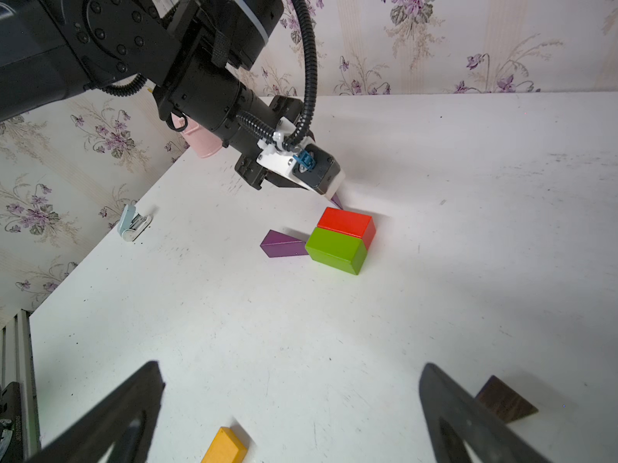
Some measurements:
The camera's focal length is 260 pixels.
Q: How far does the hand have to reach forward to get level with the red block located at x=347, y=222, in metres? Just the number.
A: 0.209
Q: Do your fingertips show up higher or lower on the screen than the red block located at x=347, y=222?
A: lower
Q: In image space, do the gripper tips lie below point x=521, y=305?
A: yes
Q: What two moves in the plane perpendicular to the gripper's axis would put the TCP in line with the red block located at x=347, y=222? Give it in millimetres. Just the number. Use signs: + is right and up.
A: (70, -39)
